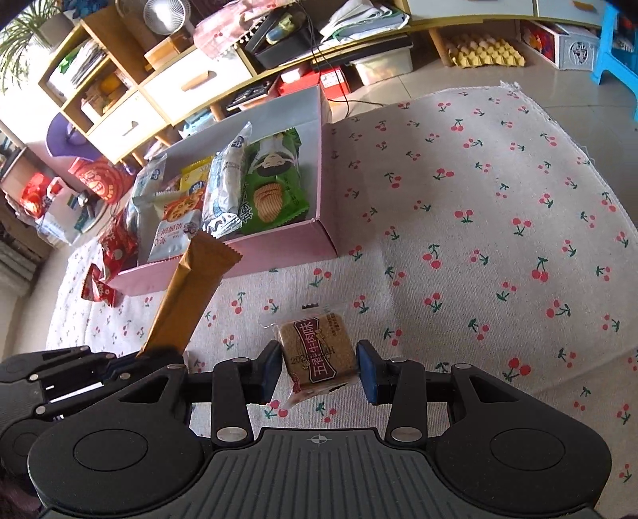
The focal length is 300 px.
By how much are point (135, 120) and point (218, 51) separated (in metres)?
0.445

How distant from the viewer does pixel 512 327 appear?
146 mm

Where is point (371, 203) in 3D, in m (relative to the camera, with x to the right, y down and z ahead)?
(0.039, -0.056, 0.225)

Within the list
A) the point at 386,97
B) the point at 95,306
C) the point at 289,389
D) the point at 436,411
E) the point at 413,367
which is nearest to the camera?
the point at 413,367

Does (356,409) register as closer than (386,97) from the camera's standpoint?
Yes

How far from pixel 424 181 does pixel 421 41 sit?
1.009 metres

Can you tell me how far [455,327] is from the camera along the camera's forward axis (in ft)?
0.530

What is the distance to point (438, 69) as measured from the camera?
2.600 ft

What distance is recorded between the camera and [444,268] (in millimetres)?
181

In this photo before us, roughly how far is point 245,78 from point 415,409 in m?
1.047

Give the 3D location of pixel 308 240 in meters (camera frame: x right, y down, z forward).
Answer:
(-0.008, -0.023, 0.196)

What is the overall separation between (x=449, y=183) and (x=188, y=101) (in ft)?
3.349

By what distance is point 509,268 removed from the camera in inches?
6.38

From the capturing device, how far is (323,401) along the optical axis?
0.559 feet

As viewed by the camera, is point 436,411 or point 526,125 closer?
point 436,411

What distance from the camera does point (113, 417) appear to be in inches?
2.06

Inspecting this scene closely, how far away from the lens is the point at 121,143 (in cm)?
95.3

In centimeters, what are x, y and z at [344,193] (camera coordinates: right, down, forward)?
(2.0, -6.8, 24.1)

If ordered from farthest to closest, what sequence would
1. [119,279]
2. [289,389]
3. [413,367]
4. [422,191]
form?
[119,279]
[422,191]
[289,389]
[413,367]

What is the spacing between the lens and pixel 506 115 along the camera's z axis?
0.683 feet

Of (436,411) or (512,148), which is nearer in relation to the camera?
(436,411)

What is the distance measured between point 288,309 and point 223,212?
82mm

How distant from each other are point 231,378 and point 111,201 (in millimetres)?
1637
